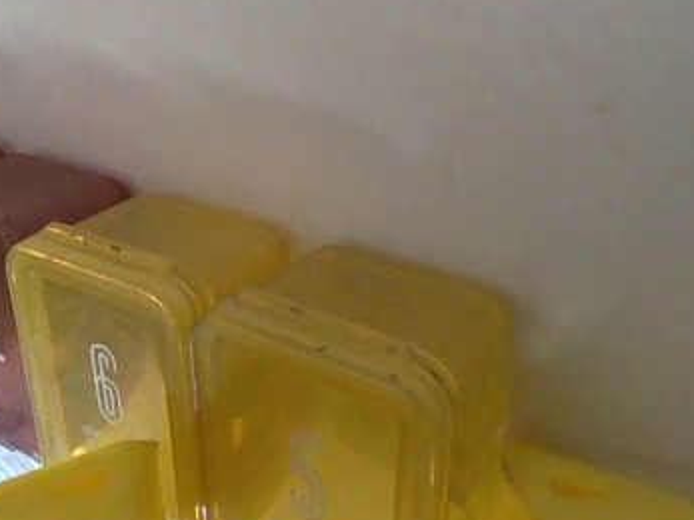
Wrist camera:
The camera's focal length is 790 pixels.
Q: The spot at (299,147) is how far from the camera? (Unit: mm) Roughly is fine. Digits only.
A: 94
Q: I want the one farther from the camera, the spot at (107,123) or the spot at (575,395).
A: spot at (107,123)
Q: What's the as-the-crow-flies distance from the spot at (575,349) to the spot at (299,147)? (Unit: mm) Roughly is fine. Digits only.
A: 39
